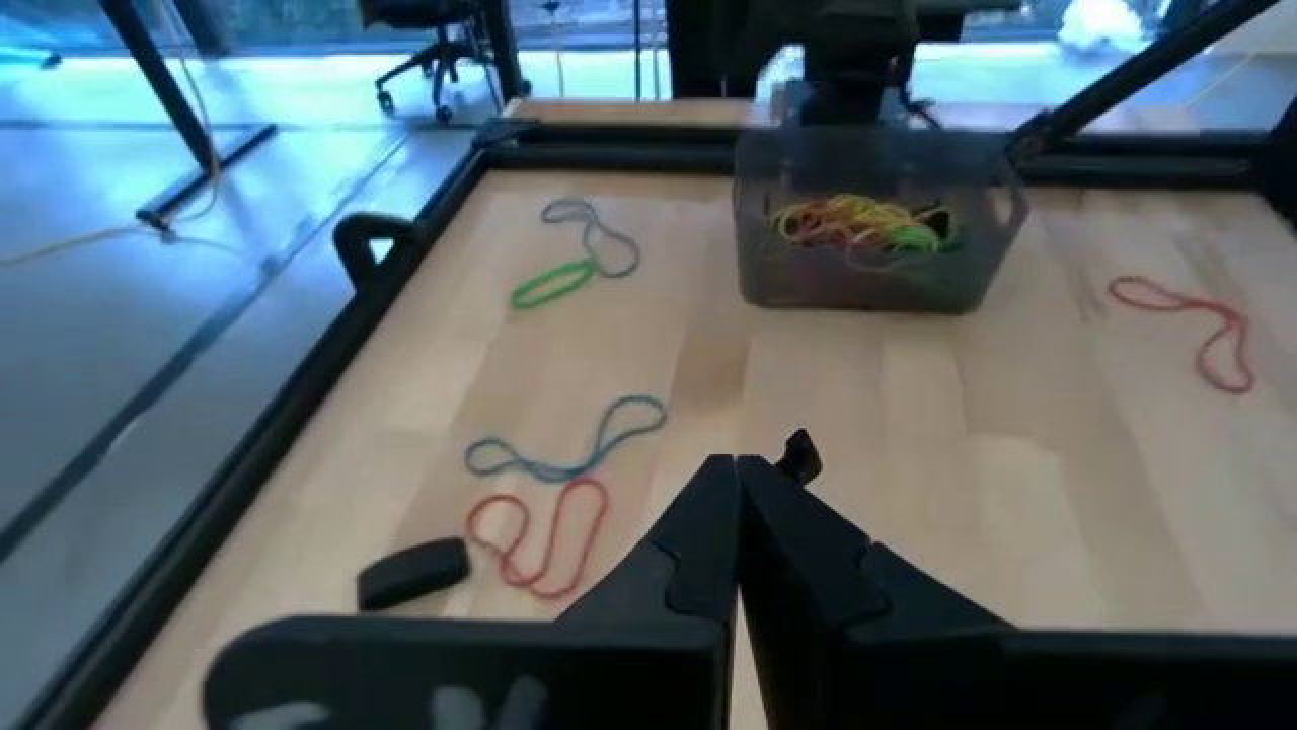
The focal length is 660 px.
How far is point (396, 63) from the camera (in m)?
3.261
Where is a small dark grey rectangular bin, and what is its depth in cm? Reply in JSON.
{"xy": [917, 169], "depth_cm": 54.5}
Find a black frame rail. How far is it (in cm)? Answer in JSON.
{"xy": [1208, 161], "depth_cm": 57.7}
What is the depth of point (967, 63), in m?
2.807
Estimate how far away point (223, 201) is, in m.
2.472
